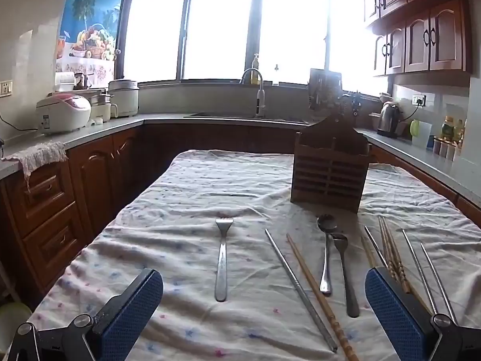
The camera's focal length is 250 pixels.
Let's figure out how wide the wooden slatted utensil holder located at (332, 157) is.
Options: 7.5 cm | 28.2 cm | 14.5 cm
14.5 cm
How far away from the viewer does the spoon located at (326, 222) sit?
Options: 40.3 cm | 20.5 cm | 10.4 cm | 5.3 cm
40.3 cm
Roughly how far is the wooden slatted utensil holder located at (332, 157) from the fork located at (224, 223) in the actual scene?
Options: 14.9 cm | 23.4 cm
23.4 cm
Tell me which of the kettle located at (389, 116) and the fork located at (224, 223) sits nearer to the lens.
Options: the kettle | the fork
the fork
